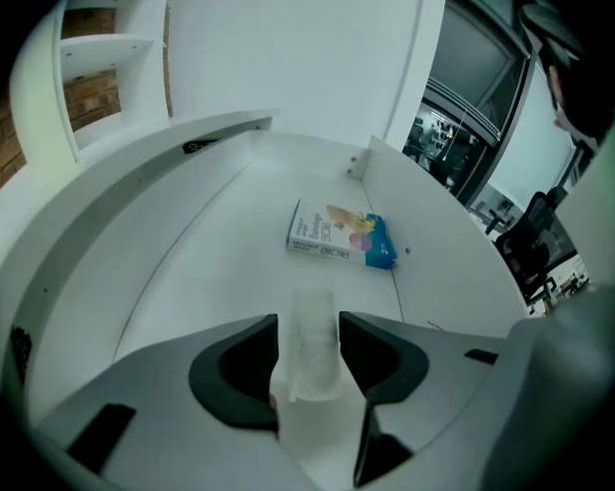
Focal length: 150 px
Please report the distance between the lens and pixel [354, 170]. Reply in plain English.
That's 35.4 cm.

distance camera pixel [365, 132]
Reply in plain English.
Approximately 52.1 cm.

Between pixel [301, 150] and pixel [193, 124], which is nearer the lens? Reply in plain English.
Pixel [193, 124], I think.

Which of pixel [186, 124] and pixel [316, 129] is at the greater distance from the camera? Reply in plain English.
I'd go with pixel [316, 129].

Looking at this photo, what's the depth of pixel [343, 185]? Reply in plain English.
Roughly 33.9 cm from the viewpoint.

